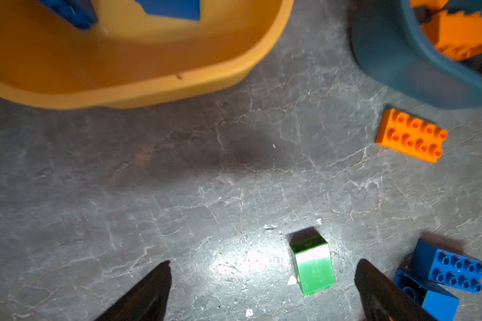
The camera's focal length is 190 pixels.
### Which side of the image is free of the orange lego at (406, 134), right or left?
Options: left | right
left

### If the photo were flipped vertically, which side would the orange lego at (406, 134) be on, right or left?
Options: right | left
right

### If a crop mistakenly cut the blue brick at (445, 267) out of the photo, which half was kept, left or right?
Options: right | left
left

